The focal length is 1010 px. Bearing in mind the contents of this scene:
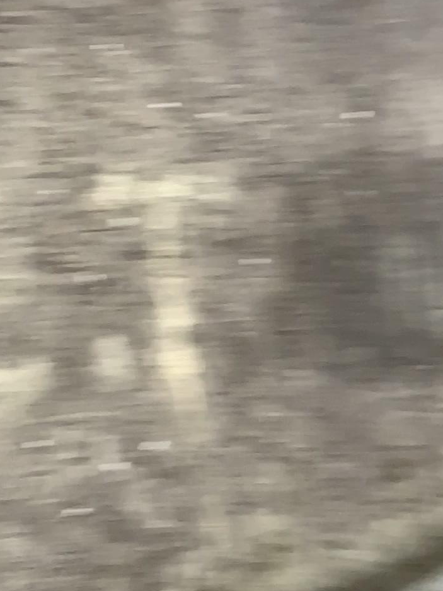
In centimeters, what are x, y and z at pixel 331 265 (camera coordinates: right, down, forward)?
(40, -11, 374)

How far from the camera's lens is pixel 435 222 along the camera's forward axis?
431cm

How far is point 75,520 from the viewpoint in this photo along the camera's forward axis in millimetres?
2780

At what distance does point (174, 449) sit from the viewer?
3.08 m

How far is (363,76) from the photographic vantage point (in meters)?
3.99

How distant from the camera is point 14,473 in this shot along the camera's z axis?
8.66 feet

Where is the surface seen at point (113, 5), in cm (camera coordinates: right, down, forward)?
(-32, -86, 305)

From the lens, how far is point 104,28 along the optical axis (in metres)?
3.01

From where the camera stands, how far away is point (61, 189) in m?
2.85

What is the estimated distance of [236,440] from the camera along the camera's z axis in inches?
129

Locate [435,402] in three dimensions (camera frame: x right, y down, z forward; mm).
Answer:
(883, 442, 4201)

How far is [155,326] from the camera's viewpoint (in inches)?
121

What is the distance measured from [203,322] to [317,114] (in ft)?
3.29
